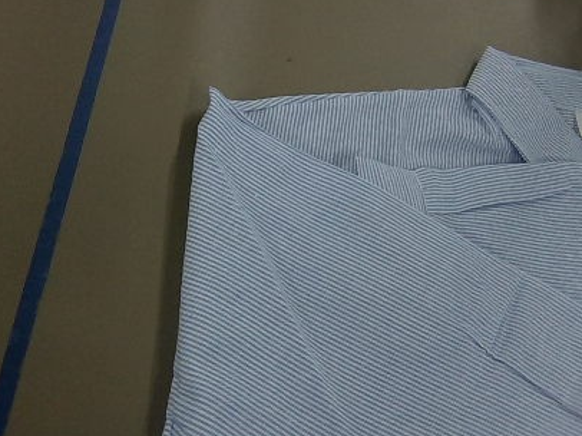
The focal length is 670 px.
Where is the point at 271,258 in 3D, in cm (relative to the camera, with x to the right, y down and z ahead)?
(-1.1, 2.3, 37.9)

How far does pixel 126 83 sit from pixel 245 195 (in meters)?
0.105

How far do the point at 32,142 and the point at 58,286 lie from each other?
8.8 cm

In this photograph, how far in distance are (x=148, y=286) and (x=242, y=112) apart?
126 mm

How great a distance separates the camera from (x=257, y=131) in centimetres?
39.9

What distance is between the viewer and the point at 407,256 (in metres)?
0.396

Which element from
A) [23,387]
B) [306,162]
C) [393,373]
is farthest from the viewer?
[306,162]

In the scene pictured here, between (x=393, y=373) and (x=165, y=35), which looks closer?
(x=393, y=373)

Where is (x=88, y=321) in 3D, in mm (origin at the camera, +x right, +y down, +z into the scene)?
(-107, 55, 353)

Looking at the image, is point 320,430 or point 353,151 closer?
point 320,430

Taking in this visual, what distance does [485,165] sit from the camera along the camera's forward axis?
0.432 m

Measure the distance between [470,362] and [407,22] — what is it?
0.240 meters

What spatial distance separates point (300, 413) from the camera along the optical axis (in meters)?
0.353

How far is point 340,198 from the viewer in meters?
0.404

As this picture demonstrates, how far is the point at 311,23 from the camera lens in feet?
1.492

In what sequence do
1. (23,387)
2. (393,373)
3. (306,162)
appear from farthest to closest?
(306,162) > (393,373) > (23,387)

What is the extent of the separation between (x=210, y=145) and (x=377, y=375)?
0.160 metres

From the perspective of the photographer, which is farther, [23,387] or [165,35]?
[165,35]

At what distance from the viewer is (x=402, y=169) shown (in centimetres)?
42.2

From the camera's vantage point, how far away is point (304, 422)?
0.352m

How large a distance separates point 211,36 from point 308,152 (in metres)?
0.103

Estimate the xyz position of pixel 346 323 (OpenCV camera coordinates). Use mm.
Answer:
(31, 59, 378)

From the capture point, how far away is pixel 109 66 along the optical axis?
0.412 metres
